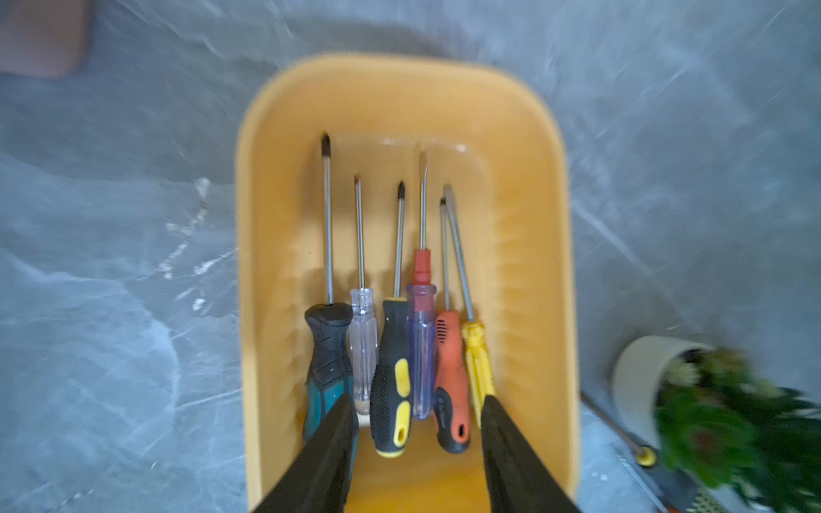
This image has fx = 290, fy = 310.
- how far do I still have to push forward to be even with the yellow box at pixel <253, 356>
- 1.1 in.
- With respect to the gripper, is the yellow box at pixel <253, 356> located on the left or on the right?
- Left.
